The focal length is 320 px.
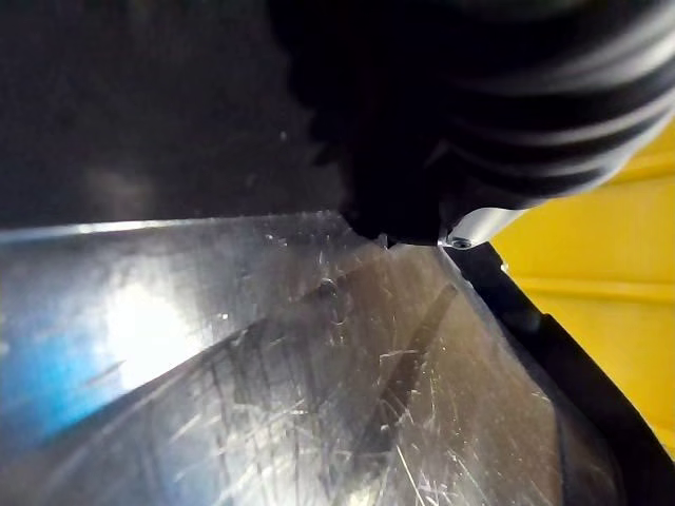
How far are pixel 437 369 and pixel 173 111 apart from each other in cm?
10.8

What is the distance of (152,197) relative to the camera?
0.210ft

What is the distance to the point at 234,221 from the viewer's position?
8.2 centimetres

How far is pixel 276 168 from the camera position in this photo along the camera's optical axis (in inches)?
3.06

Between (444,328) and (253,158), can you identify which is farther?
(444,328)

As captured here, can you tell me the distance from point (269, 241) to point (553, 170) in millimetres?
71

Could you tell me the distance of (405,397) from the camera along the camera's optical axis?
98 mm

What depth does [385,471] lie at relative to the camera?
8.1 centimetres

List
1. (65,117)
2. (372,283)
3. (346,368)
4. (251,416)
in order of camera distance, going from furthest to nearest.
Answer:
(372,283) > (346,368) > (251,416) > (65,117)

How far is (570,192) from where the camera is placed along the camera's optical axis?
0.250 ft

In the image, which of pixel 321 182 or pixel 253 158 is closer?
pixel 253 158

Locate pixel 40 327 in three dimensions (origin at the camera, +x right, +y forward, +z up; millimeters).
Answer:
(-48, 50, -10)

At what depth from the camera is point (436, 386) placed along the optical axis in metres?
0.110

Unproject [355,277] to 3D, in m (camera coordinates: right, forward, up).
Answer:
(0.004, 0.108, -0.005)

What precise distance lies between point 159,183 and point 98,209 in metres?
0.011

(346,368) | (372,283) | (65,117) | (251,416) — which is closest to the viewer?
(65,117)

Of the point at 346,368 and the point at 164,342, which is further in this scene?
the point at 346,368

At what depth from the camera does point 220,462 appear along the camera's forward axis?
0.195 feet

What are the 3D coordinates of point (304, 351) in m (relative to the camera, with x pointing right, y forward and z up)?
(-0.010, 0.082, -0.023)

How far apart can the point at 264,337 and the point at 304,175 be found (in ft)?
0.148

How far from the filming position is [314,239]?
0.103m

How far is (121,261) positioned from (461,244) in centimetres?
9.7

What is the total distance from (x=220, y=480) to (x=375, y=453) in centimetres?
4.0
